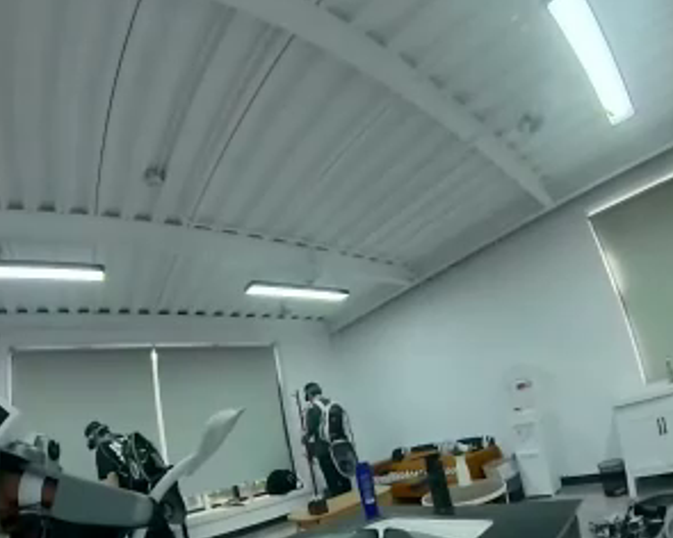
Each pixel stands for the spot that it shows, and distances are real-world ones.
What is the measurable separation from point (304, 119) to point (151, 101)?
910 millimetres

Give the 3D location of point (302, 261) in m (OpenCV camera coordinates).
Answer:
(-0.350, -0.086, 3.591)

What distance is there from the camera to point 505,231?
350.3cm

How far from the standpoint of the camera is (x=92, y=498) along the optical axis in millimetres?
188

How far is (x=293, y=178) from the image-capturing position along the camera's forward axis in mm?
2736

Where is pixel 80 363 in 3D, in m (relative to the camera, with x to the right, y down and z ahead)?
(-3.193, 0.986, 3.710)

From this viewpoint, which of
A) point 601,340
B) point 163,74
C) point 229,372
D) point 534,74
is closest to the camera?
point 163,74

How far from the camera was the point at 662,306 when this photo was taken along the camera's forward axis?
2.330 m

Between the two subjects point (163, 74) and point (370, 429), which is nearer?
point (163, 74)

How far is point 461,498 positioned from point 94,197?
3.420 meters

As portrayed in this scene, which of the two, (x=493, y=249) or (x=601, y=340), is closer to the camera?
(x=601, y=340)

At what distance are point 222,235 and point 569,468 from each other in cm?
405.3

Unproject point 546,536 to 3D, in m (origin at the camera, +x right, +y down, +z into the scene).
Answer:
(0.419, 0.517, 0.469)

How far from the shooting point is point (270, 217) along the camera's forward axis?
3.124m

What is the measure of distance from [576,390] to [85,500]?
3739 mm

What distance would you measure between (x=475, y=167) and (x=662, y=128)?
5.923ft

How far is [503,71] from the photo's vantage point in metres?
2.039

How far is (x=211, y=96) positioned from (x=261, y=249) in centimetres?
159.6

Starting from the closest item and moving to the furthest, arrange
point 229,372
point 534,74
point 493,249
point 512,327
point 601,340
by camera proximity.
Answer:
point 534,74 → point 601,340 → point 512,327 → point 493,249 → point 229,372

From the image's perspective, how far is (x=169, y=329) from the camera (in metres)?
4.433

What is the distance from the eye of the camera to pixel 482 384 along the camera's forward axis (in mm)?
3584

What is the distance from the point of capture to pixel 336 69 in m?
1.952

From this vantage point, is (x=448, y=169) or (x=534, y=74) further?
(x=448, y=169)
